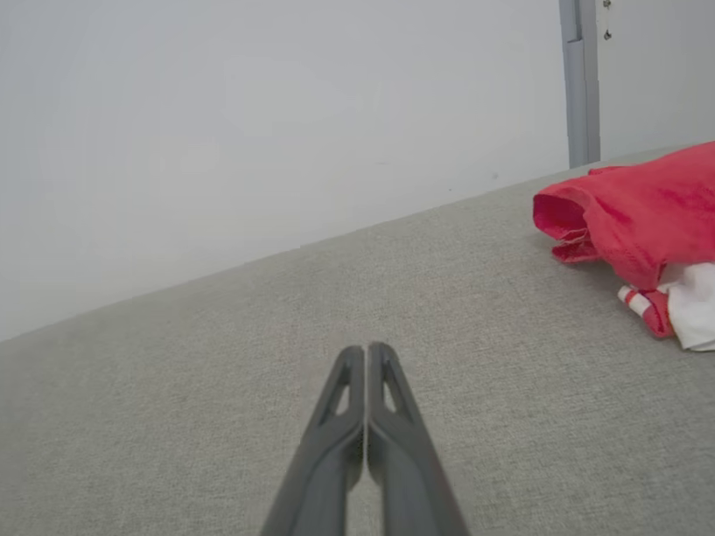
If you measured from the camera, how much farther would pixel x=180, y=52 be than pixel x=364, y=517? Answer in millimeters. 358 millimetres
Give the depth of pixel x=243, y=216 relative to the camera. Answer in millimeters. 652 millimetres
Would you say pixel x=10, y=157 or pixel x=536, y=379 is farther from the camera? Pixel x=10, y=157
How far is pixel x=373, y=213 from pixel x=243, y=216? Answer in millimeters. 193 millimetres
